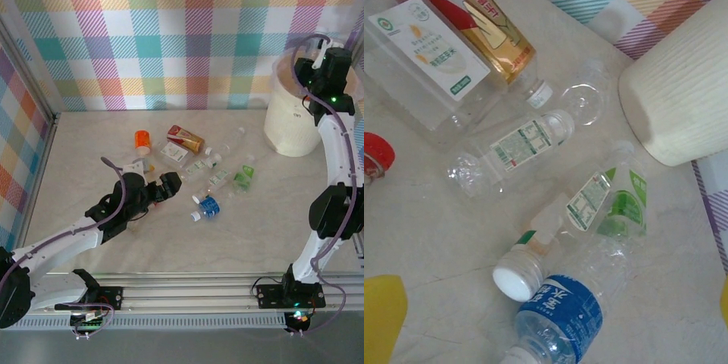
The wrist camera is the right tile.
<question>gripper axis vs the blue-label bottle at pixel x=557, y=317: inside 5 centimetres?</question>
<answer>no</answer>
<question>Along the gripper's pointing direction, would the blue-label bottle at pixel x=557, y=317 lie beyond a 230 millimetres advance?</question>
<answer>no</answer>
